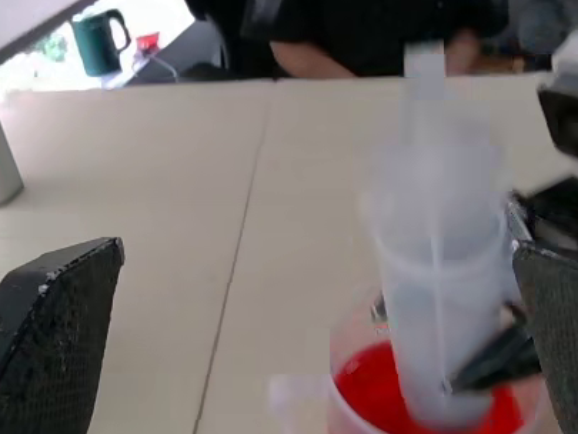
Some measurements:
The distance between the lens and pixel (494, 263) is 17.8 cm.
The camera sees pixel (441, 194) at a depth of 16.3 cm.
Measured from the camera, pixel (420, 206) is 16.4 cm away.
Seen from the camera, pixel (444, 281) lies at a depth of 17.3 cm.
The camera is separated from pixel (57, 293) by 7.3 cm.
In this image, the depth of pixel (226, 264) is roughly 44.3 cm.
